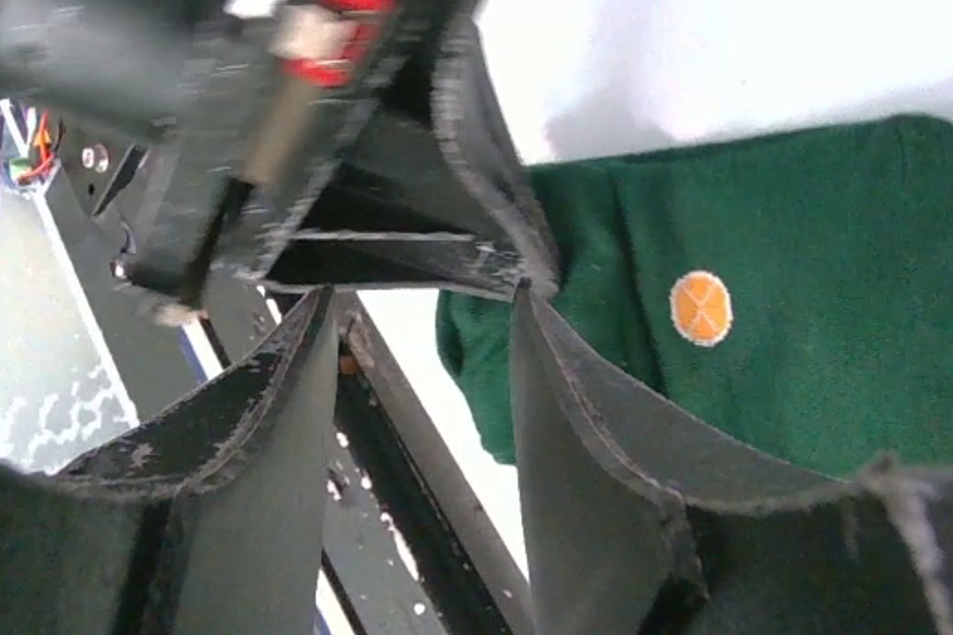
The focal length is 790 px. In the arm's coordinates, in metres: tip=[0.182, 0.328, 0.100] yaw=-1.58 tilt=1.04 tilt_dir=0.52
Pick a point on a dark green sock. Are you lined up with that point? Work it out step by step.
Dark green sock: pixel (807, 270)
Going straight down, the gripper lands at: (610, 271)
Gap right in the image ≈ 0.046 m
Gap up in the image ≈ 0.003 m
Image right, in the arm's axes = (cos(yaw), sin(yaw)) = (cos(-1.58), sin(-1.58)) = (-0.009, -1.000)
Image up, in the arm's axes = (-sin(yaw), cos(yaw)) = (1.000, -0.009)
Move = gap right × image right + gap up × image up = 0.046 × (-0.009, -1.000) + 0.003 × (1.000, -0.009) = (0.003, -0.046) m
Target = tip + move = (0.182, 0.328) + (0.003, -0.046) = (0.185, 0.282) m
Distance to move = √(0.003² + (-0.046)²) = 0.046 m
Lined up (within 0.02 m)? 0.046 ≥ 0.02, so no
